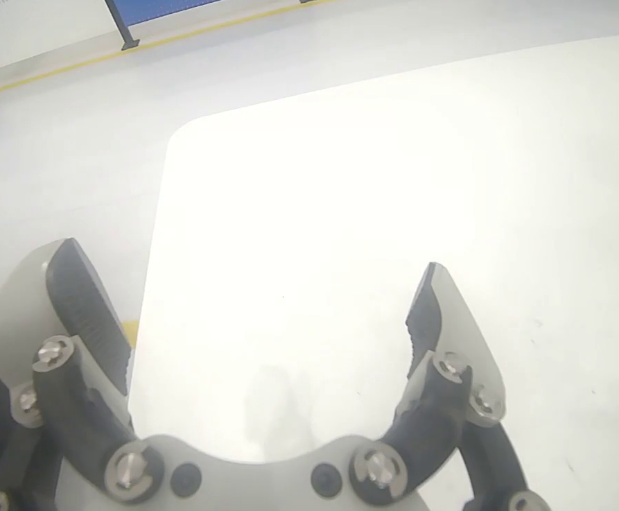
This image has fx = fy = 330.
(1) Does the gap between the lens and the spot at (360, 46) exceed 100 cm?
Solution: Yes.
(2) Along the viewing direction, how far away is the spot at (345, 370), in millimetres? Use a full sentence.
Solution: Along the camera's viewing axis, the spot at (345, 370) is 246 mm out.
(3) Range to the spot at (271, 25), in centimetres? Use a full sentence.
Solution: Looking through the camera, the spot at (271, 25) is about 240.1 cm away.
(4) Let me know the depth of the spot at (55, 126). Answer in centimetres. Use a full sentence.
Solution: The spot at (55, 126) sits 199.8 cm from the camera.
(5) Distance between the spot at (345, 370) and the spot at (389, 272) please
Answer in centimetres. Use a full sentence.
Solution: The distance of the spot at (345, 370) from the spot at (389, 272) is about 9.1 cm.
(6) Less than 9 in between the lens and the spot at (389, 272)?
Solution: No.
